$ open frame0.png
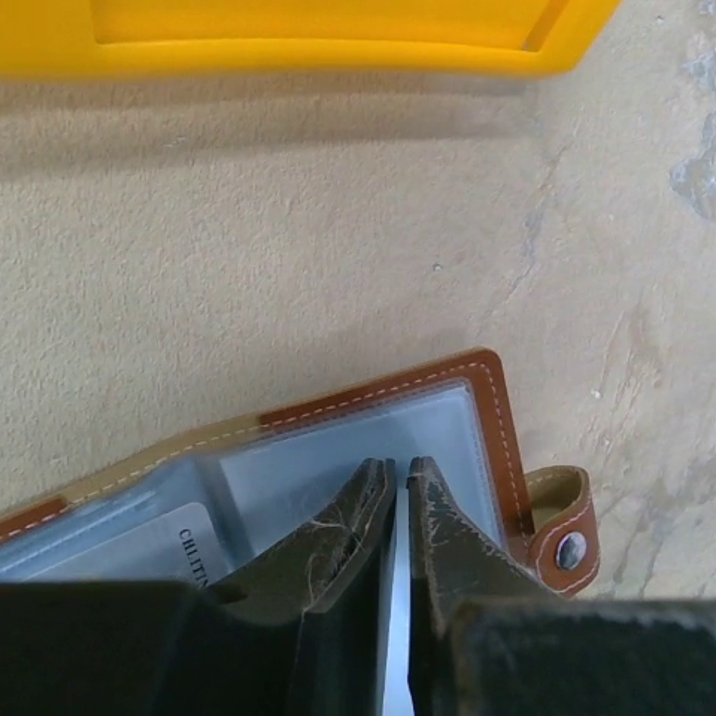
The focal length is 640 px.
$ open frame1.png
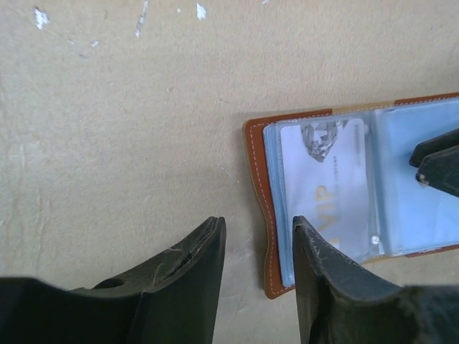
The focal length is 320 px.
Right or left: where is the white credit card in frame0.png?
left

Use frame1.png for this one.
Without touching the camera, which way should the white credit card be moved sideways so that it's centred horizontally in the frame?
left

